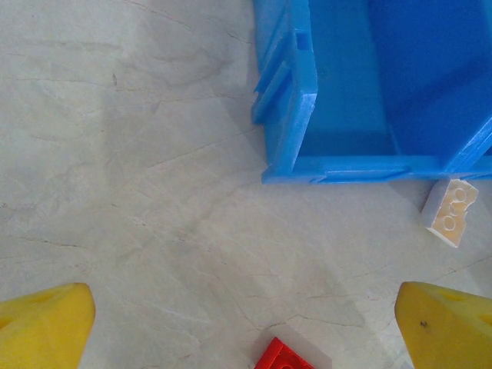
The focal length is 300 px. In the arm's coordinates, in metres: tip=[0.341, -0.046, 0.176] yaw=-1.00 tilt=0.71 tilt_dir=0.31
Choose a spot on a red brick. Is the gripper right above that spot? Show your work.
Red brick: pixel (284, 356)
Going straight down, the gripper lands at: (200, 273)
Offset right in the picture: about 0.063 m
Offset up in the picture: about -0.062 m
Picture right, in the arm's axes = (cos(yaw), sin(yaw)) = (cos(-1.00), sin(-1.00)) = (0.540, -0.841)
Picture up, in the arm's axes = (-sin(yaw), cos(yaw)) = (0.841, 0.540)
Move = offset right * picture right + offset up * picture up = 0.063 * (0.540, -0.841) + (-0.062) * (0.841, 0.540) = (-0.018, -0.086) m
Target = tip + move = (0.341, -0.046) + (-0.018, -0.086) = (0.323, -0.132) m
Length of the move = sqrt((-0.018)^2 + (-0.086)^2) = 0.088 m
Lined up (within 0.02 m)? 0.088 >= 0.02, so no
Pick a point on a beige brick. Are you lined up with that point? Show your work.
Beige brick: pixel (451, 211)
Going straight down, the gripper lands at: (200, 273)
Offset right in the picture: about 0.228 m
Offset up in the picture: about 0.051 m
Picture right, in the arm's axes = (cos(yaw), sin(yaw)) = (cos(-1.00), sin(-1.00)) = (0.540, -0.841)
Picture up, in the arm's axes = (-sin(yaw), cos(yaw)) = (0.841, 0.540)
Move = offset right * picture right + offset up * picture up = 0.228 * (0.540, -0.841) + 0.051 * (0.841, 0.540) = (0.166, -0.164) m
Target = tip + move = (0.341, -0.046) + (0.166, -0.164) = (0.507, -0.210) m
Length of the move = sqrt(0.166^2 + (-0.164)^2) = 0.233 m
Lined up (within 0.02 m)? 0.233 >= 0.02, so no
